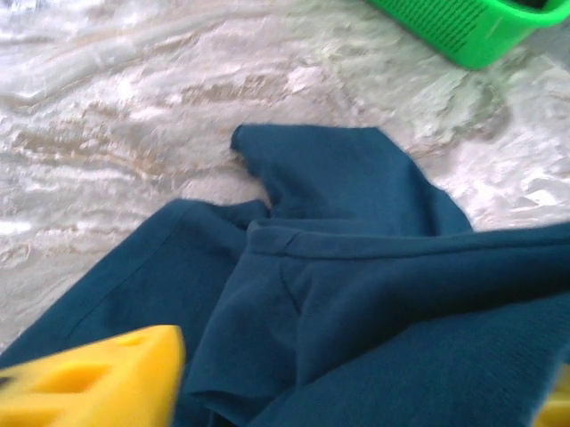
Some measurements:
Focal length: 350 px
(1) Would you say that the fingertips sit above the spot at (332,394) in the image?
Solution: Yep
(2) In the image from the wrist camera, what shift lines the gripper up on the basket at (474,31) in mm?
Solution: right: 207, up: 90
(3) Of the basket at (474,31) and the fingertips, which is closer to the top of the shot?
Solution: The basket at (474,31)
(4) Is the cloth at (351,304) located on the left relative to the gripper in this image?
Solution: Nope
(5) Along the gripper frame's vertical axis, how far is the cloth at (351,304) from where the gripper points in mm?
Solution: up: 4
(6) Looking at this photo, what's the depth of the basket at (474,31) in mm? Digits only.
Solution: 398
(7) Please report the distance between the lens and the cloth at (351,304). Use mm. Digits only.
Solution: 101
